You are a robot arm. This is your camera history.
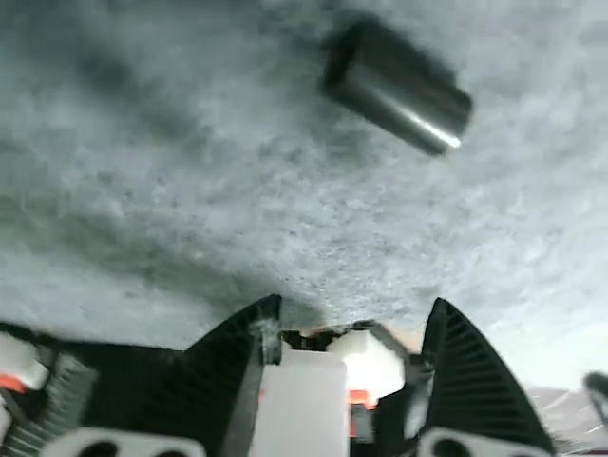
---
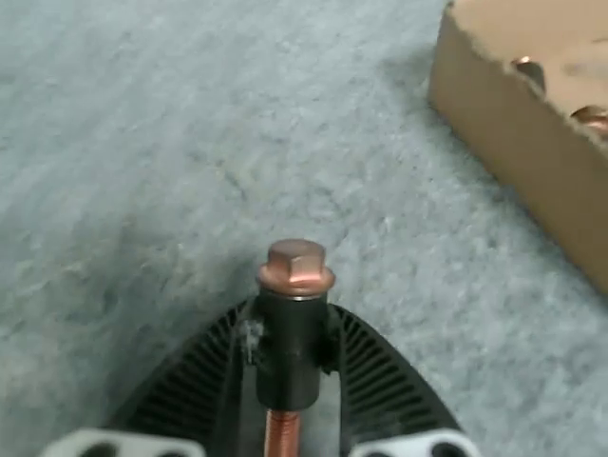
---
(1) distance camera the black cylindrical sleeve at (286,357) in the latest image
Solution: 107 mm
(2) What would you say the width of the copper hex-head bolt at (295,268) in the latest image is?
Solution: 17 mm
